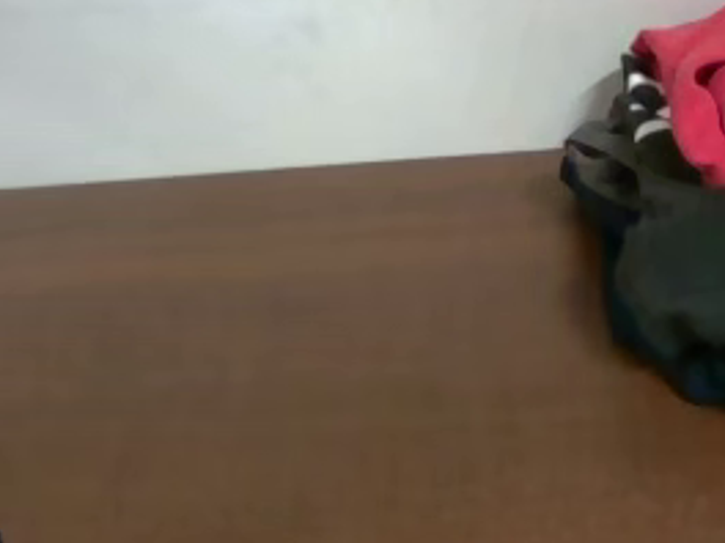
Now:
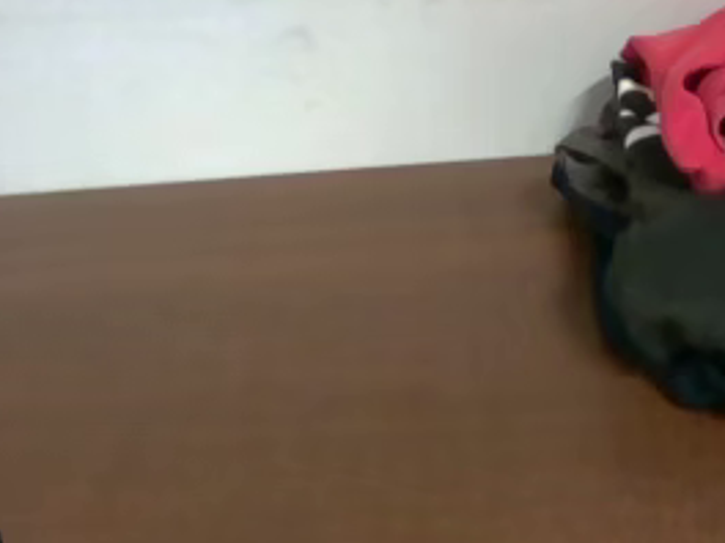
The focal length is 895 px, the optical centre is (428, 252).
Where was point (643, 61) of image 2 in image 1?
[654, 55]
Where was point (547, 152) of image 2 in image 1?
[556, 146]
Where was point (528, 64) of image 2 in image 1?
[538, 58]
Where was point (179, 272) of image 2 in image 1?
[188, 266]
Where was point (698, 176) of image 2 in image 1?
[709, 171]
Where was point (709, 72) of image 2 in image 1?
[721, 66]
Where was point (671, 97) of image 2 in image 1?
[682, 91]
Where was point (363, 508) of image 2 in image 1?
[372, 502]
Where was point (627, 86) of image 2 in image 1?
[637, 80]
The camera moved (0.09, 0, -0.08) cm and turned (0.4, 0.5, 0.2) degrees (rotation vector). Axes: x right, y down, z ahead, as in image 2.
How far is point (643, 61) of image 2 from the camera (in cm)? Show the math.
Same point in image 1: (654, 55)
Lens distortion: small
With the camera's turn undone = (654, 55) rotated by (-0.4, -0.5, -0.2) degrees = (645, 61)
Shift in x = 645 - 643 = 2 px, too small to triangulate
Depth by eye ≈ 52.4 cm
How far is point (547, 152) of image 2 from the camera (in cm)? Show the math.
Same point in image 1: (556, 146)
Lens distortion: small
With the camera's turn undone = (556, 146) rotated by (-0.4, -0.5, -0.2) degrees = (548, 152)
Shift in x = 548 - 547 = 1 px, too small to triangulate
Depth by eye ≈ 62.5 cm
